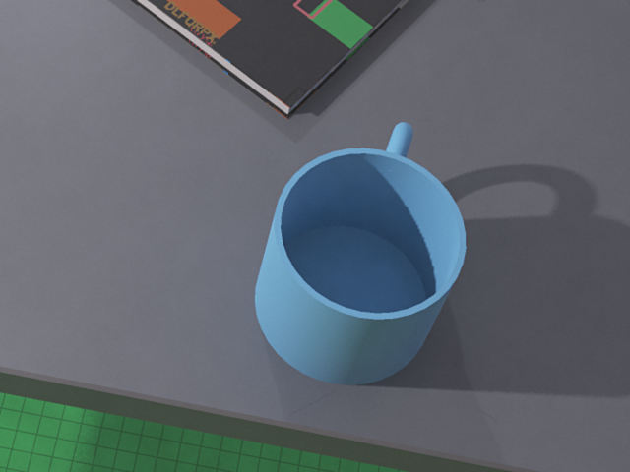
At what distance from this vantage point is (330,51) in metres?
0.827

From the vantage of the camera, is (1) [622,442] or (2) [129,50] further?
(2) [129,50]

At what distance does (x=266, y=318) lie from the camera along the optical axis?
0.740 m

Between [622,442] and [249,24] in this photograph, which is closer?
[622,442]

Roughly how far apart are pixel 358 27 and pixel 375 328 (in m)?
0.216

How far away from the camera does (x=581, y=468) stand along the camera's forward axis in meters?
0.744

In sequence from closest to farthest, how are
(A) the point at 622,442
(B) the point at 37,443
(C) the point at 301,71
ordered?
1. (A) the point at 622,442
2. (C) the point at 301,71
3. (B) the point at 37,443

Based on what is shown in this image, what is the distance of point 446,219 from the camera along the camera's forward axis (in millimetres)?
725

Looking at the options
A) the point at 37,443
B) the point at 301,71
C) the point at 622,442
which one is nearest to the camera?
the point at 622,442

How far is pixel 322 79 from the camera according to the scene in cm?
82.8

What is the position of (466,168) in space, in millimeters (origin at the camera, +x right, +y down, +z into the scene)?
(81, -36, 818)

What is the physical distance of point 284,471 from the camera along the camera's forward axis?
171.0 centimetres

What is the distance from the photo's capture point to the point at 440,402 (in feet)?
2.459

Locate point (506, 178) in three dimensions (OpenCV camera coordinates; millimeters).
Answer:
(103, -31, 819)

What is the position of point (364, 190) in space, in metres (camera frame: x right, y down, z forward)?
(0.025, -0.023, 0.752)

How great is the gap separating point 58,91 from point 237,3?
11.1 cm

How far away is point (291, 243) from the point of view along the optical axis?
775 millimetres

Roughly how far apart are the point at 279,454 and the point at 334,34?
3.137 feet

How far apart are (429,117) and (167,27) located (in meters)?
0.151

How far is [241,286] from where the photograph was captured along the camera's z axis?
76.3cm

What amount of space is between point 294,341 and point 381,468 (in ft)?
3.379

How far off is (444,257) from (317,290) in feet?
0.230
